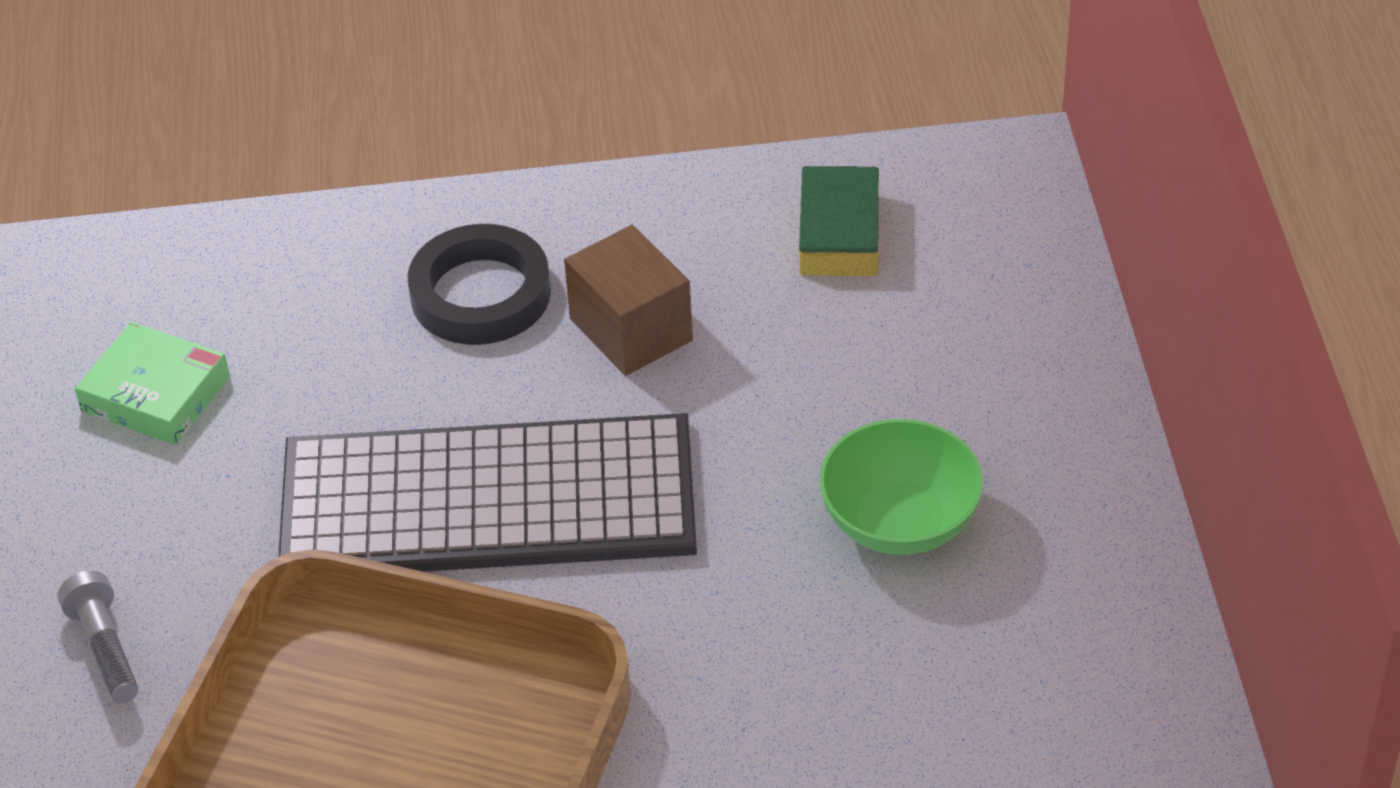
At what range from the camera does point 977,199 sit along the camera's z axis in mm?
2315

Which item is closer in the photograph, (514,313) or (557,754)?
(557,754)

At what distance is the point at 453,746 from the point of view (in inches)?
77.24

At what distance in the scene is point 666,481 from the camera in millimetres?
2100

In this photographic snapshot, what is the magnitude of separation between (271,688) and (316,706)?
0.121ft

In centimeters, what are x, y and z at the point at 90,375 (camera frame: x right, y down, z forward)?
(-46.2, -1.4, 217.9)

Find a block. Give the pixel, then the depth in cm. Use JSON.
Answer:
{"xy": [629, 299], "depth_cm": 215.8}

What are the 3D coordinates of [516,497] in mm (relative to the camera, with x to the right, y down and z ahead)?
(-134, 75, 2094)

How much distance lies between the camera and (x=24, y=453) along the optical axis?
216.3cm

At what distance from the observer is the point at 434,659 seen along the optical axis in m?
2.013

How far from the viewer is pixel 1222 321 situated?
1919mm

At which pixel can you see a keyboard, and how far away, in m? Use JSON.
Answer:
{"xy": [494, 493], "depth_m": 2.097}

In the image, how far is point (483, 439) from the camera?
2134 mm

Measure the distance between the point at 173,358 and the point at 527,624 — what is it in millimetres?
380

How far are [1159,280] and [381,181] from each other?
4.408 ft

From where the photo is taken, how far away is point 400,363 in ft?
7.262

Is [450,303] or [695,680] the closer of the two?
[695,680]

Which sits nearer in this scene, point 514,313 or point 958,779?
point 958,779

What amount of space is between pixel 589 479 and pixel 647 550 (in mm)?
78
